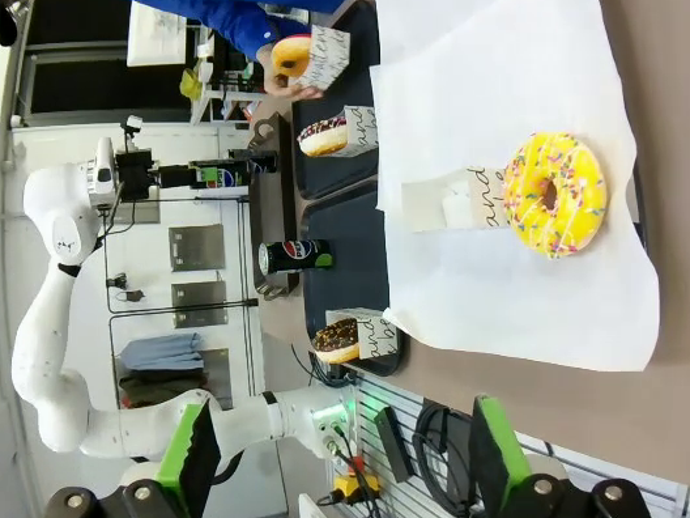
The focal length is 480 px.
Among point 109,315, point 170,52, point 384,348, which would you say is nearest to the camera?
point 384,348

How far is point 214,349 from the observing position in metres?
3.142

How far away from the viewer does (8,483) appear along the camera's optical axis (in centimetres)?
232.3

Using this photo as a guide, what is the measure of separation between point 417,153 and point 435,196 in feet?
0.239

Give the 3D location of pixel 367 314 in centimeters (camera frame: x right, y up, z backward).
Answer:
(2.9, -6.9, -59.5)

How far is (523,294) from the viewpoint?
1.225 ft

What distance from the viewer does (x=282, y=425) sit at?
106.9cm

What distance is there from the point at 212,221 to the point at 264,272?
2673 millimetres

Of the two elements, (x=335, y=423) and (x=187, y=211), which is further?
(x=187, y=211)

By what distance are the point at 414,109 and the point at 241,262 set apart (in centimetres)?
292.0

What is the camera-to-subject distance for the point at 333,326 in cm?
61.3

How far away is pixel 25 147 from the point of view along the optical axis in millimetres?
2829

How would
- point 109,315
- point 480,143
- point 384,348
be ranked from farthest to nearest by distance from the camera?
point 109,315
point 384,348
point 480,143

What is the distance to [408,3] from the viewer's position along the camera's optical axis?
1.596 ft

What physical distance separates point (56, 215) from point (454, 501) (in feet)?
2.523

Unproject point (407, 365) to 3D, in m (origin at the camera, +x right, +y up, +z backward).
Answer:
(0.079, -0.133, -0.584)

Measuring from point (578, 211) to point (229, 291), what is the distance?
3.115 metres

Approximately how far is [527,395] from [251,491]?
3.092m

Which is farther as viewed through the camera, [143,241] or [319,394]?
[143,241]

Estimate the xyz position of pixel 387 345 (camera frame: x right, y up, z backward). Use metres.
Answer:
(0.052, -0.105, -0.572)

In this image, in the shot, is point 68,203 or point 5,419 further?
point 5,419

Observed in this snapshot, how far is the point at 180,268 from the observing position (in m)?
3.145

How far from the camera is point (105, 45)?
317.5cm
